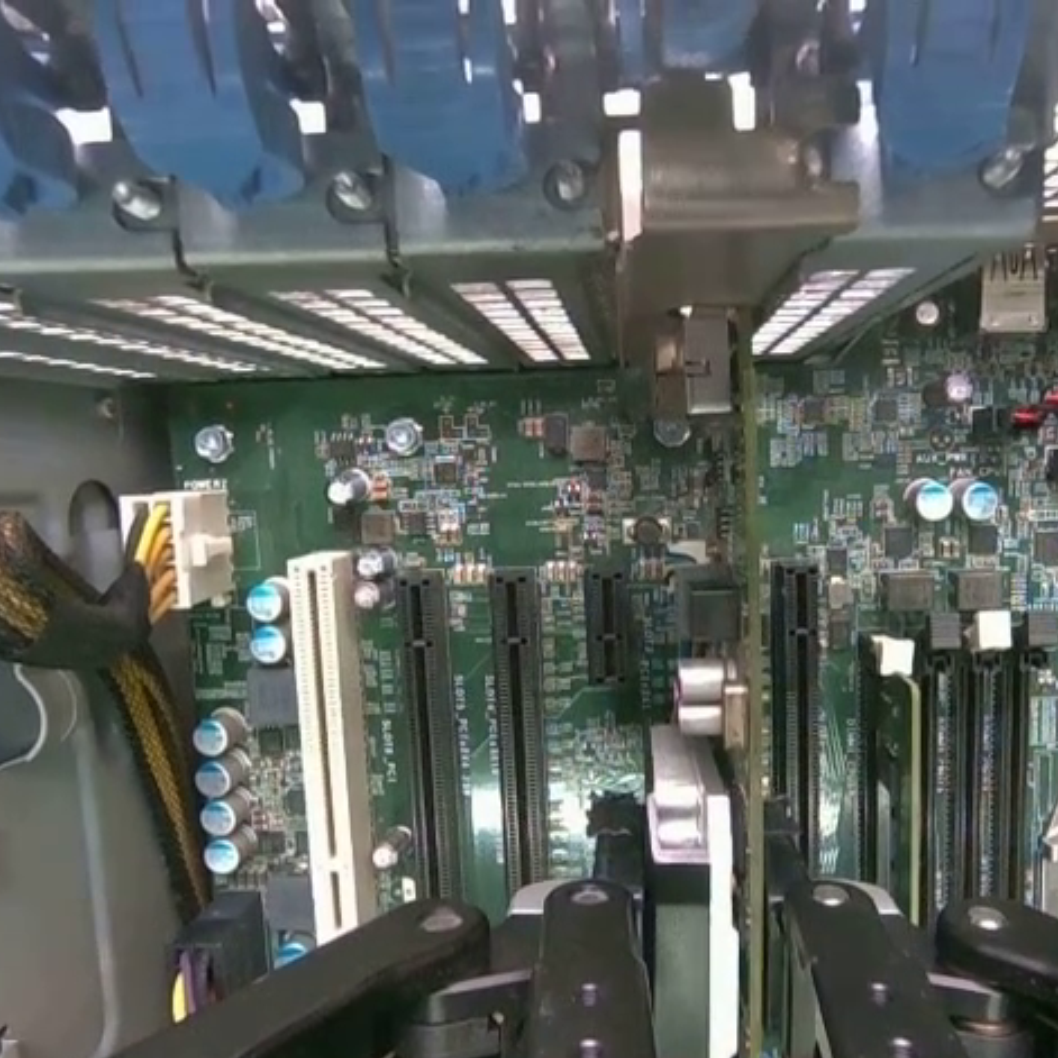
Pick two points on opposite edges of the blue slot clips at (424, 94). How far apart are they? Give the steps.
Real size ~ 1.2 cm
Endpoints: (370, 104), (514, 80)
Apparent size = sqrt((514 - 370)**2 + (104 - 80)**2) = 146 px
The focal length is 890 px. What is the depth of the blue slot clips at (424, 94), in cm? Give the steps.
Distance from the camera = focal length * real size / apparent size = 890 * 1.2 / 146 = 7.3 cm
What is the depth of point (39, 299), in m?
0.094
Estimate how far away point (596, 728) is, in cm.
19.9
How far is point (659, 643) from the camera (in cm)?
19.8
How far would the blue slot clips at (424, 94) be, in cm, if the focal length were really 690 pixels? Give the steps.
Distance from the camera = focal length * real size / apparent size = 690 * 1.2 / 146 = 5.7 cm
